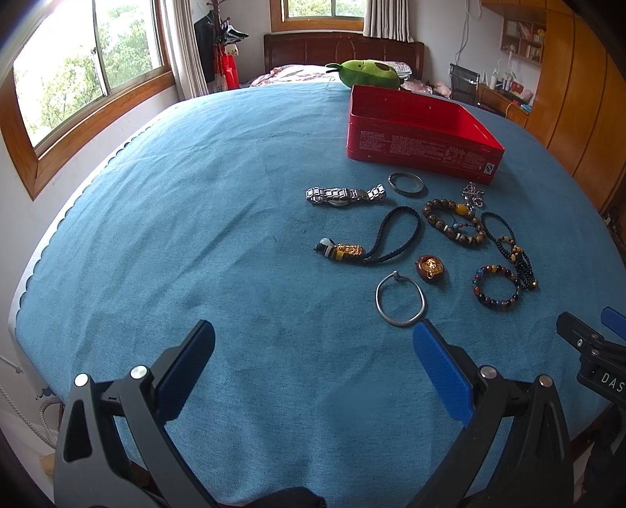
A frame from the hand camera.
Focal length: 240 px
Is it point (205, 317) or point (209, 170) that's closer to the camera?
point (205, 317)
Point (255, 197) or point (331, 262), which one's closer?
point (331, 262)
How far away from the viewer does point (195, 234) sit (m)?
0.247
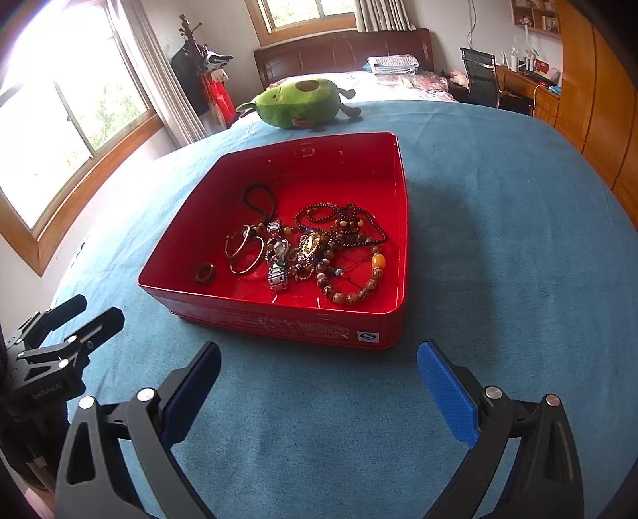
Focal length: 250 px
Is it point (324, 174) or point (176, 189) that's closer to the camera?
point (324, 174)
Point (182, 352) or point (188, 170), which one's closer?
point (182, 352)
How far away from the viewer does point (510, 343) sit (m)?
0.155
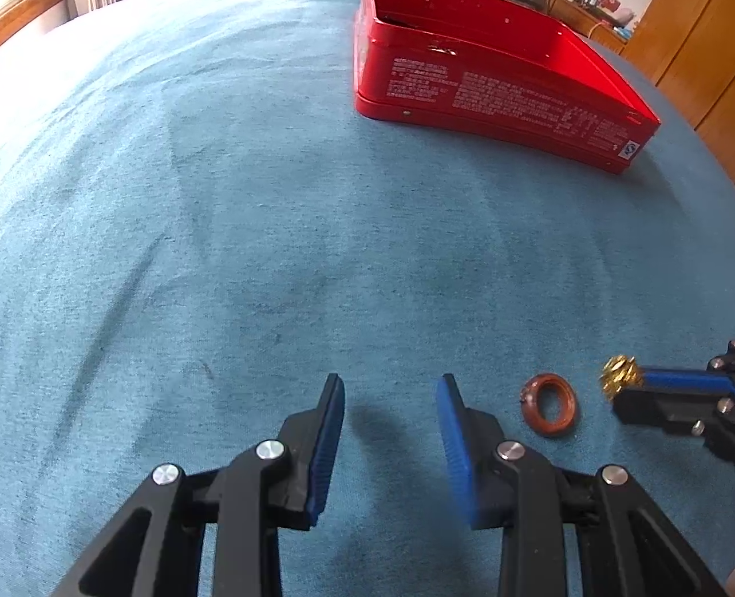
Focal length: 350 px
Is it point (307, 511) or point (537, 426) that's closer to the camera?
point (307, 511)
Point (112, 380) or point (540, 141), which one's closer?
point (112, 380)
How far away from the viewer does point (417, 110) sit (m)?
0.205
